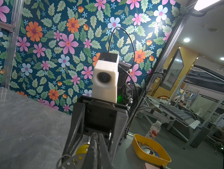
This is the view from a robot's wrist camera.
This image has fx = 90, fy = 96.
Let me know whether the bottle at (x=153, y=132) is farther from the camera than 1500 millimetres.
No.
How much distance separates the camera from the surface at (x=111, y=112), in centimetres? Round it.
17
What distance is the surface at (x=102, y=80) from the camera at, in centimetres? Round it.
15
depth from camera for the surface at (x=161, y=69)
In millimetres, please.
723
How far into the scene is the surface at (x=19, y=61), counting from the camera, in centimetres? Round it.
61
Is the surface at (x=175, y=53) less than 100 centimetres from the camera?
Yes.
